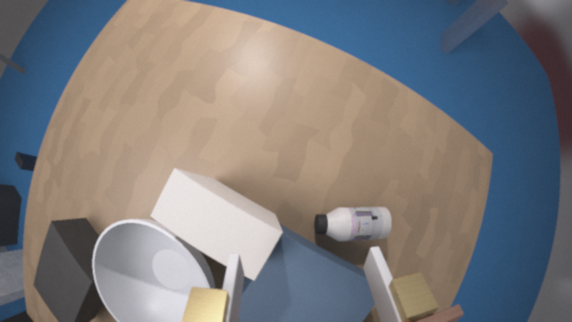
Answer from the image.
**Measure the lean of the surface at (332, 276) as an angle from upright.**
approximately 90 deg

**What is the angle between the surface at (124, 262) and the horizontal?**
approximately 52 deg

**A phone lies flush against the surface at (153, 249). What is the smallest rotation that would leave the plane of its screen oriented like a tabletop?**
approximately 33 deg

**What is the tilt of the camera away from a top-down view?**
approximately 10 deg

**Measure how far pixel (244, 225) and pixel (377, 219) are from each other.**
approximately 20.6 centimeters

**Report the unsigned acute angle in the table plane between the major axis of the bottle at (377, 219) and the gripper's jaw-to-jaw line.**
approximately 4 deg

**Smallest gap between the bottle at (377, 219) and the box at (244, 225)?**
approximately 5.9 centimeters

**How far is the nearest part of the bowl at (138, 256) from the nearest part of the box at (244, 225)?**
approximately 2.7 centimeters

